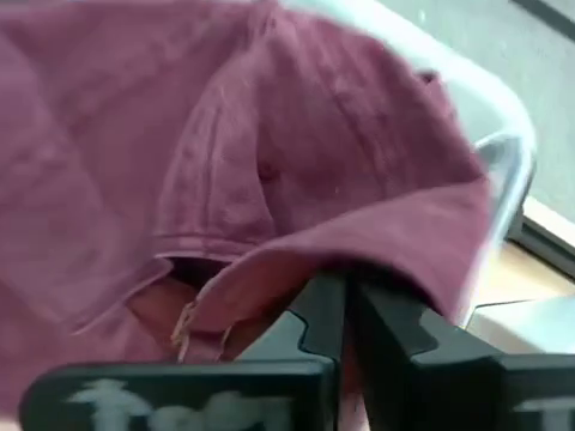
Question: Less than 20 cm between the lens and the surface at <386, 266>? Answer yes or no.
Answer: yes

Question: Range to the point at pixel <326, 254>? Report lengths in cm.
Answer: 9.5 cm

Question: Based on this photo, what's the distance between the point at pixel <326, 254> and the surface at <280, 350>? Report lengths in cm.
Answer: 3.7 cm

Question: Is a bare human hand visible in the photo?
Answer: No, none is visible.

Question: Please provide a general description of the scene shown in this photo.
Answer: A crumpled maroon fabric item with visible seams lies in a pale, translucent container and fills much of the view. Dark gripper parts extend into the scene from the bottom edge, partly covered by a fold of the fabric. The image is somewhat blurred.

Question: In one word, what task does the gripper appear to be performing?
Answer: Grasping

